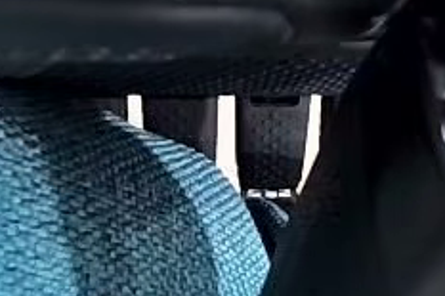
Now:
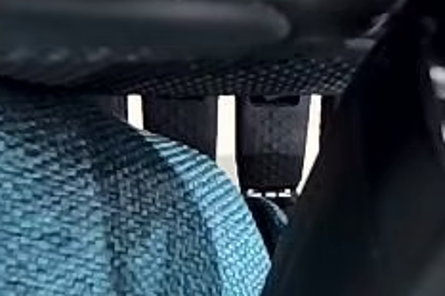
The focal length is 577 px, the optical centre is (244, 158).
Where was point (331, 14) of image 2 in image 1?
on the gripper
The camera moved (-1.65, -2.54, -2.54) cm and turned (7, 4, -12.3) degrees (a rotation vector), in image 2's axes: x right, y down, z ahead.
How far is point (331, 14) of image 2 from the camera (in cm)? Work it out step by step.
Same point in image 1: it moves with the camera, so can't triangulate
Estimated depth ~ 6.8 cm
